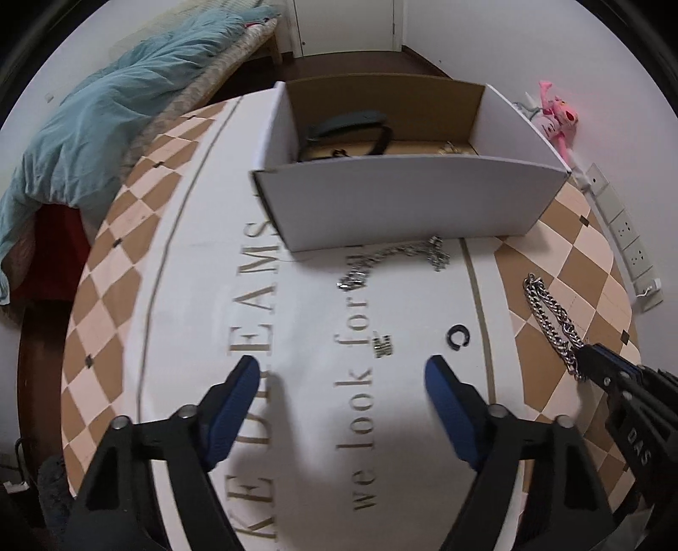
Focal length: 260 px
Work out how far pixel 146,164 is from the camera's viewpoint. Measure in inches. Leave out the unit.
9.7
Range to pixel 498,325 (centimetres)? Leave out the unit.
13.7
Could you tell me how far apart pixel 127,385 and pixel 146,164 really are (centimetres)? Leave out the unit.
28.3
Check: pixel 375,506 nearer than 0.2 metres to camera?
Yes
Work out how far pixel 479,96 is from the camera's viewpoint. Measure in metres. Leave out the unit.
0.158
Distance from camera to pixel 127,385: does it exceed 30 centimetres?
No
